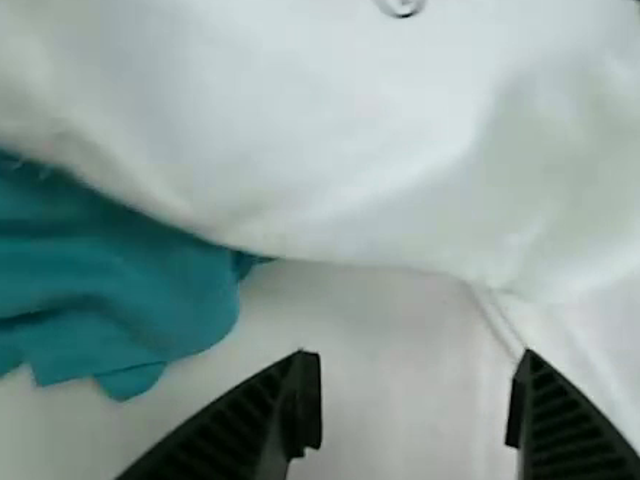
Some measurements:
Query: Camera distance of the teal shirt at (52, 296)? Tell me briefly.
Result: 18.3 centimeters, roughly.
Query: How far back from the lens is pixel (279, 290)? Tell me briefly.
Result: It's roughly 19.6 centimeters from the lens.
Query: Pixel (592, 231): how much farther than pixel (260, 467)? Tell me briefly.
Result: 8.0 centimeters.
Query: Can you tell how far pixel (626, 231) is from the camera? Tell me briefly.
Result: Estimated at 17.8 centimeters.
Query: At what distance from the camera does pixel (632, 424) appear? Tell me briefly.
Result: Approximately 18.3 centimeters.
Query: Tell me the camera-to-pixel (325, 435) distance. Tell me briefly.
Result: It's roughly 20.1 centimeters from the lens.
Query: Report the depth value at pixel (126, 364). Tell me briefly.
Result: Estimated at 20.1 centimeters.
